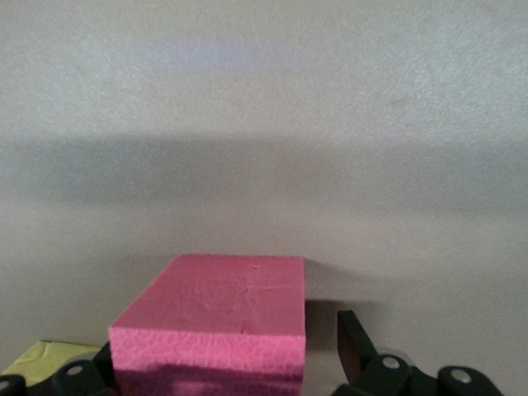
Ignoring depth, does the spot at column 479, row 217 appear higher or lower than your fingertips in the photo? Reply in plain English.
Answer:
In the photo, the spot at column 479, row 217 appears higher than the fingertips.
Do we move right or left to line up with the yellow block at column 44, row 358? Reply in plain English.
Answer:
With respect to the fingers, the yellow block at column 44, row 358 is located on the left.
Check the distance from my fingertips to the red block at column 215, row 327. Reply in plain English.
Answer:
The red block at column 215, row 327 is located 69 millimeters from the end effector's fingertips.
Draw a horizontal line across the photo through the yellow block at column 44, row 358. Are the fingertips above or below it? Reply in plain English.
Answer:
In the photo, the fingertips are above the yellow block at column 44, row 358.
